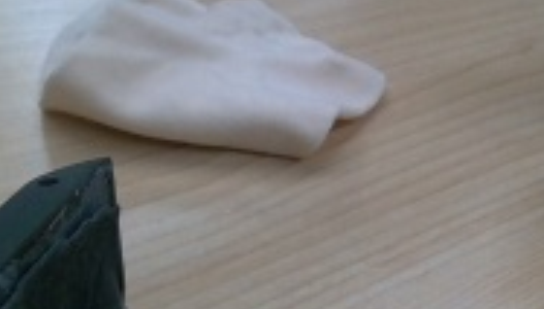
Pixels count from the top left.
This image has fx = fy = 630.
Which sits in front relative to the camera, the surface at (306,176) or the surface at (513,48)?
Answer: Pretty sure it's the surface at (306,176).
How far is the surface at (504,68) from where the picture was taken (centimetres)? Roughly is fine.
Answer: I'd say 26 centimeters.
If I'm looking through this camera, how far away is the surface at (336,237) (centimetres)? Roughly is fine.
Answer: It's about 18 centimeters away.
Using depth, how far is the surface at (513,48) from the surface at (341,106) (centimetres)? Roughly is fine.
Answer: About 11 centimeters, straight-line.
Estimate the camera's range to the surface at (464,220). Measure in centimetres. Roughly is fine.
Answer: About 19 centimeters.
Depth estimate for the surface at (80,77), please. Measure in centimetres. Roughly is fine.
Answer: 18 centimeters, roughly.
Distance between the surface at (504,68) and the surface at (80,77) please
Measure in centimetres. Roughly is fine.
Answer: It's about 17 centimeters.
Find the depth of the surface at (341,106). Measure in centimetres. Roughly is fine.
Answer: Around 21 centimeters.
